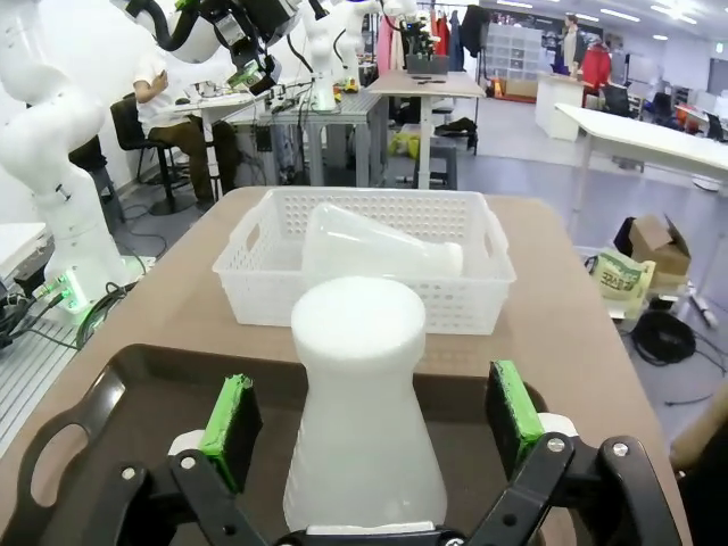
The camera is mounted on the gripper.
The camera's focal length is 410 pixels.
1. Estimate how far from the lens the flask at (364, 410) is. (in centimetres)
15.8 cm
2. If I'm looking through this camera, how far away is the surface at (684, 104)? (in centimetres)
463.8 cm
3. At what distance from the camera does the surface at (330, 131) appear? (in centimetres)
261.2 cm
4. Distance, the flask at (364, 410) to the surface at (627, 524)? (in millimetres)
110 mm
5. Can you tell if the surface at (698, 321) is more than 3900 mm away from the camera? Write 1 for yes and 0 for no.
0
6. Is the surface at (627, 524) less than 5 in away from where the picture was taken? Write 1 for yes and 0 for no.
1
